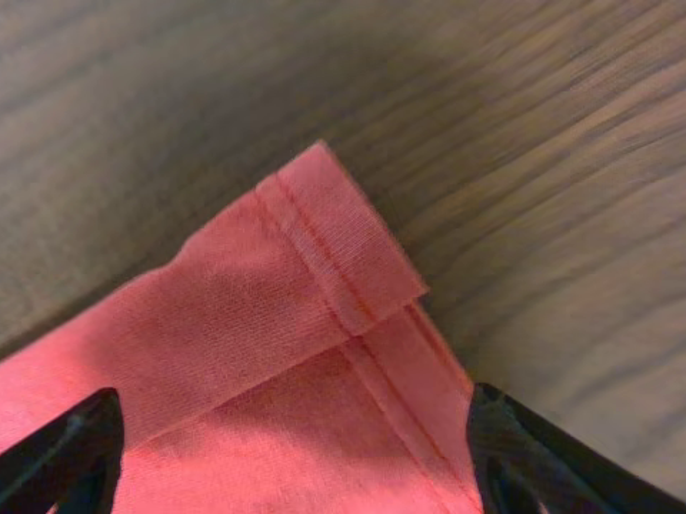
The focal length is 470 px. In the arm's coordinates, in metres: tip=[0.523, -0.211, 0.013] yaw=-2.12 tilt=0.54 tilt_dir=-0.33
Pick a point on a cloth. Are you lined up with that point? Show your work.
Cloth: pixel (265, 347)
Where the gripper would land: (300, 406)
Error right in the picture ≈ -0.008 m
Error up in the picture ≈ 0.014 m
Picture right, in the arm's axes = (cos(yaw), sin(yaw)) = (cos(-2.12), sin(-2.12)) = (-0.522, -0.853)
Picture up, in the arm's axes = (-sin(yaw), cos(yaw)) = (0.853, -0.522)
Move = error right · picture right + error up · picture up = -0.008 · (-0.522, -0.853) + 0.014 · (0.853, -0.522) = (0.016, 0.000) m
Goal = tip + move = (0.523, -0.211) + (0.016, 0.000) = (0.539, -0.211) m
Distance to move = √(0.016² + 0.000²) = 0.016 m
Lined up (within 0.02 m)? 0.016 < 0.02, so yes
